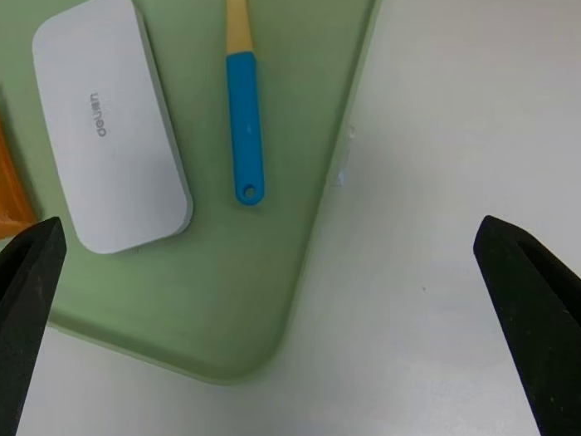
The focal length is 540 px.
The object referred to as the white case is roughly 13.0 cm long.
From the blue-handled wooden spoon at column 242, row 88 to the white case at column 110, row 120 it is 6.7 cm.
